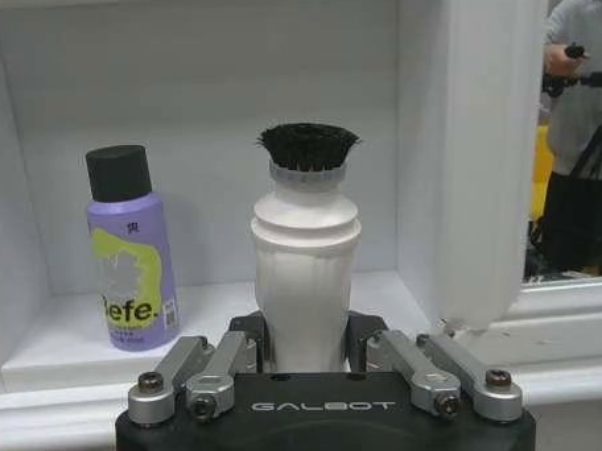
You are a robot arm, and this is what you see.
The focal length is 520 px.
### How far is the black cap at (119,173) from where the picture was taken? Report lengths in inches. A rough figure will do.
11 inches

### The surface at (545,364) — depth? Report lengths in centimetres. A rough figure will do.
32 centimetres

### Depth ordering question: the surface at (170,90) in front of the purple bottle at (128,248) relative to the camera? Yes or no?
No

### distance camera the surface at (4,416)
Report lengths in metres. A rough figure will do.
0.30 metres

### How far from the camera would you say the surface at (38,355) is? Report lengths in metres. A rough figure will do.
0.32 metres

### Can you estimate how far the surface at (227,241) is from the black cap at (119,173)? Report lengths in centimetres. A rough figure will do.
12 centimetres

